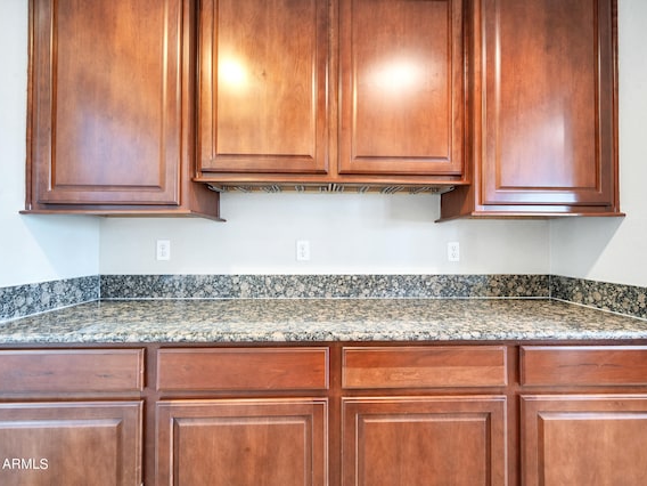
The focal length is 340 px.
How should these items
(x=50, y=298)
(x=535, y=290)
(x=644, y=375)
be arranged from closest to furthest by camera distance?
(x=644, y=375)
(x=50, y=298)
(x=535, y=290)

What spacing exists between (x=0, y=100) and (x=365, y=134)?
1.38m

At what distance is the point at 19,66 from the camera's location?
4.43 feet

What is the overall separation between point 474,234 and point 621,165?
66 centimetres

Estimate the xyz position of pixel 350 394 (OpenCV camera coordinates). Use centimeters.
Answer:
(9, 52, 118)

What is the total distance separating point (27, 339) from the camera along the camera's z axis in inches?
45.0

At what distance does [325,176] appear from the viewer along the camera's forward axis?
4.67 ft

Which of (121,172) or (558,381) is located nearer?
(558,381)

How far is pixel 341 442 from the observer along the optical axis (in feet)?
3.84

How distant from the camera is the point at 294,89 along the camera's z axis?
1.38 m

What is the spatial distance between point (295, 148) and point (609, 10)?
1.41m

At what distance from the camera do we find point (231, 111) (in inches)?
54.5

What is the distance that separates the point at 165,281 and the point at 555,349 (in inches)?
68.2

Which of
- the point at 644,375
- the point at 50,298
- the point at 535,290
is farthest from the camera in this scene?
the point at 535,290

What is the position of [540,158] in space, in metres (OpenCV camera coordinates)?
(0.89, -0.35, 1.37)

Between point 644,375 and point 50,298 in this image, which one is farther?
point 50,298

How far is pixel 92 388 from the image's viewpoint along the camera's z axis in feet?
3.81

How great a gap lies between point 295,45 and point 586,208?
1371 millimetres

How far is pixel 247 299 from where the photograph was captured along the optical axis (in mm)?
1756

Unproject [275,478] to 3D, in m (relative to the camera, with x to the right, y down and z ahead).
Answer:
(-0.16, 0.80, 1.16)

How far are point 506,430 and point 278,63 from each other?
1.61m

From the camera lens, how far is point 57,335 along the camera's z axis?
1146 millimetres
